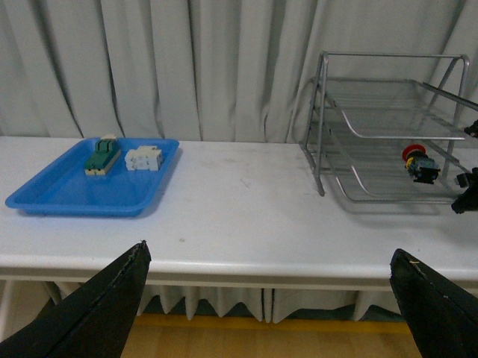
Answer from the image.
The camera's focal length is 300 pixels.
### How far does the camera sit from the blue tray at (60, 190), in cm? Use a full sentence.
Relative to the camera, the blue tray at (60, 190) sits at a depth of 62.3 cm.

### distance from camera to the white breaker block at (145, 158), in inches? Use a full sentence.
Looking through the camera, the white breaker block at (145, 158) is about 26.7 in away.

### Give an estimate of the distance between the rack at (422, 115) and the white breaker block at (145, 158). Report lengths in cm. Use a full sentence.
The white breaker block at (145, 158) lies at a distance from the rack at (422, 115) of about 63.6 cm.

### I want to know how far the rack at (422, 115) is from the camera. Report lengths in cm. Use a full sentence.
The z-distance from the camera to the rack at (422, 115) is 66.9 cm.

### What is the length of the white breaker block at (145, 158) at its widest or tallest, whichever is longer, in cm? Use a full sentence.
The longest side of the white breaker block at (145, 158) is approximately 8.4 cm.

